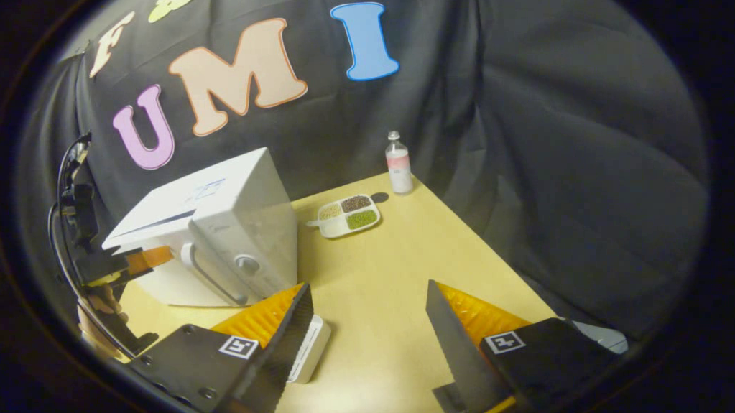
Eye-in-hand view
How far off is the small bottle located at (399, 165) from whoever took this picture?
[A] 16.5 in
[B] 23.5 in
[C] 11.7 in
B
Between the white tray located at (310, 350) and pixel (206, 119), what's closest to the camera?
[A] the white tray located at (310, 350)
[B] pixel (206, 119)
A
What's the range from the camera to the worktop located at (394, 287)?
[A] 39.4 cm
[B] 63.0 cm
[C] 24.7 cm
A
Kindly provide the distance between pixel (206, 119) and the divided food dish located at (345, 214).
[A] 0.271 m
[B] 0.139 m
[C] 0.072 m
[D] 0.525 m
D
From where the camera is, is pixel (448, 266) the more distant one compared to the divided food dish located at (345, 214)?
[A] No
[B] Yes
A
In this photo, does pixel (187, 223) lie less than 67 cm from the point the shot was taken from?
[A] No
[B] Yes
B
